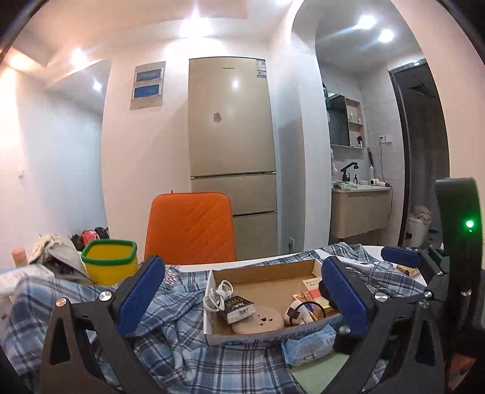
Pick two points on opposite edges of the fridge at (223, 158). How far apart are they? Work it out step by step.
Physical size ~ 51.1 cm
Edges: (190, 160), (274, 156)
Size in pixels = sqrt((274 - 190)**2 + (160 - 156)**2) = 84 px
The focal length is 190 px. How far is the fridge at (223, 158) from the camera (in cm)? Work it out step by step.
Distance from the camera = focal length * physical size / size in pixels = 190 * 51.1 / 84 = 115.6 cm
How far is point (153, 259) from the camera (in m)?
0.10
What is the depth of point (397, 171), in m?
1.43
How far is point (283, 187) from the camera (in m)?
1.66
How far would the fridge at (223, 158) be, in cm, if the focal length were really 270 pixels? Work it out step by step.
Distance from the camera = focal length * physical size / size in pixels = 270 * 51.1 / 84 = 164.2 cm
